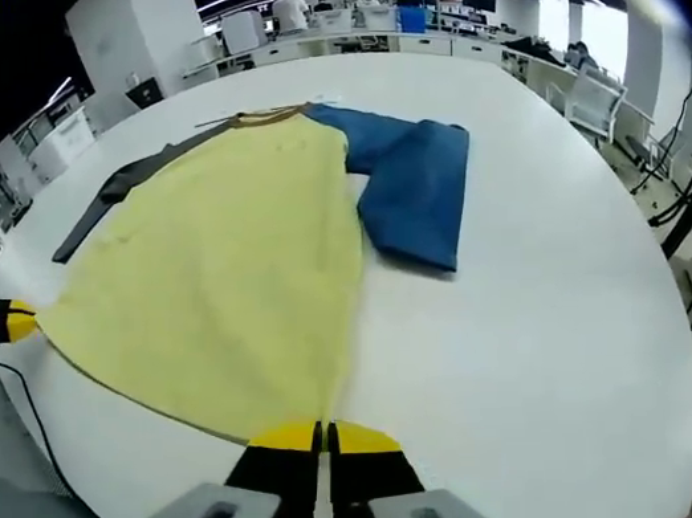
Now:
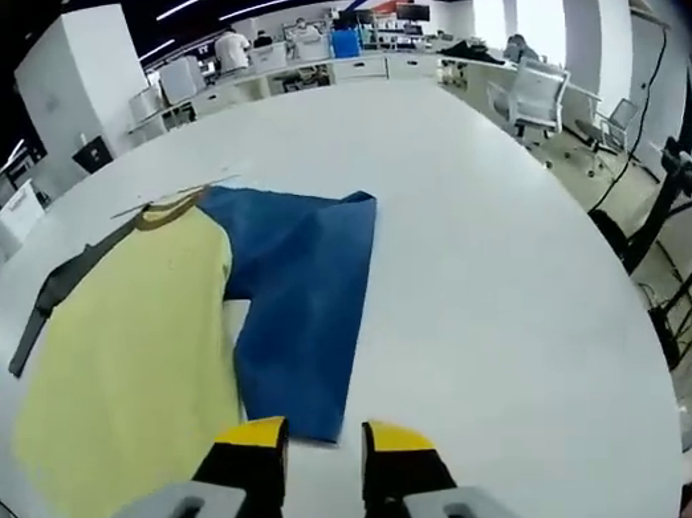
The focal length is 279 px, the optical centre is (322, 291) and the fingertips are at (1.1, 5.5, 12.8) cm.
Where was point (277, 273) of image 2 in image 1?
[393, 161]
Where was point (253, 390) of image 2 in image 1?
[381, 228]
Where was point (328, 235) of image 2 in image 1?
[436, 140]
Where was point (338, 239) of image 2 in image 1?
[446, 144]
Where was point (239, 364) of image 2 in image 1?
[365, 211]
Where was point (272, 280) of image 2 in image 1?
[389, 164]
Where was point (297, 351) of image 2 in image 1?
[418, 209]
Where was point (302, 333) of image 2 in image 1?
[422, 198]
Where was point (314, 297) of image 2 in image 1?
[431, 176]
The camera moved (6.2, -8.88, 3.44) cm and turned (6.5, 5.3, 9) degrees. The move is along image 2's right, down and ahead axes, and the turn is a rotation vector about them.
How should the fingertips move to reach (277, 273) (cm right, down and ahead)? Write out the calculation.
In image 1: (393, 161)
Lens distortion: too large to triangulate
Depth by eye ≈ 20.9 cm
Right of the camera = (x - centre x) · depth / focal length = (277 - 322) · 20.9 / 279 = -3.4 cm
Down from the camera = (y - centre y) · depth / focal length = (273 - 291) · 20.9 / 279 = -1.3 cm
Offset = (right, down, depth) - fingertips = (-3.4, -1.3, 20.9) - (1.1, 5.5, 12.8) = (-4.5, -6.8, 8.1) cm
Between the fingers? no
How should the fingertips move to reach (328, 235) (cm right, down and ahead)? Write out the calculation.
In image 1: (436, 140)
Lens distortion: too large to triangulate
Depth by eye ≈ 20.8 cm
Right of the camera = (x - centre x) · depth / focal length = (328 - 322) · 20.8 / 279 = 0.4 cm
Down from the camera = (y - centre y) · depth / focal length = (235 - 291) · 20.8 / 279 = -4.2 cm
Offset = (right, down, depth) - fingertips = (0.4, -4.2, 20.8) - (1.1, 5.5, 12.8) = (-0.7, -9.7, 8.0) cm
Between the fingers? no
